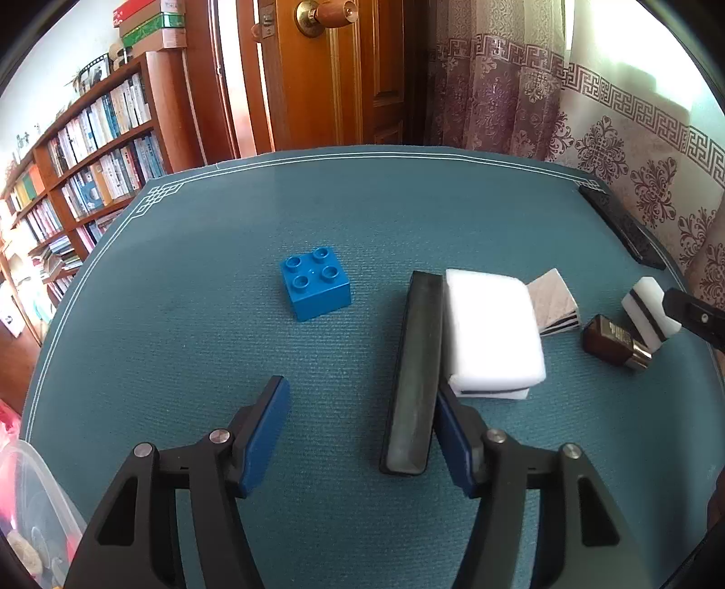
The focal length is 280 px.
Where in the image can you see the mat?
(204, 281)

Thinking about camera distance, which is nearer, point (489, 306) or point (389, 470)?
point (389, 470)

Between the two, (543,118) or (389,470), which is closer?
(389,470)

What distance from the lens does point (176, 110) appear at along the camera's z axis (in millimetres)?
617

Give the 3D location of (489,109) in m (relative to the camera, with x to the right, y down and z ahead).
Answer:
(0.229, -0.347, 0.349)

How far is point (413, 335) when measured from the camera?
0.113m

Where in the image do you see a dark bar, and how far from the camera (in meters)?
(414, 367), 0.105 meters

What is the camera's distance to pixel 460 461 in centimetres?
7.2

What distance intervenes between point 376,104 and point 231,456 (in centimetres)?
66.7

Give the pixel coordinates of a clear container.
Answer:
(31, 512)

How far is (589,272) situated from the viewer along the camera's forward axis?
0.176 meters

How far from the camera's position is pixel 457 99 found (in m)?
0.422

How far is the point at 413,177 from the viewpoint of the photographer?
0.866ft

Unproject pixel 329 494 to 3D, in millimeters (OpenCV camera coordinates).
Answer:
(-12, 77, 97)

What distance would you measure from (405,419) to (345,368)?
0.048 metres

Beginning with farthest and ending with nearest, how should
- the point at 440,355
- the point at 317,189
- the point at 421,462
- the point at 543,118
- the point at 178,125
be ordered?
1. the point at 178,125
2. the point at 543,118
3. the point at 317,189
4. the point at 440,355
5. the point at 421,462

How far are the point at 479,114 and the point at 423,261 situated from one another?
39.9 centimetres

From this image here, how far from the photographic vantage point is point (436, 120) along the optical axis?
567mm

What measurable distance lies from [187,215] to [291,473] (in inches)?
10.34

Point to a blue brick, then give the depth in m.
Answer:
(316, 287), 0.140 m

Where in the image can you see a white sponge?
(491,330)

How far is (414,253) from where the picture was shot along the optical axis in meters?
0.187
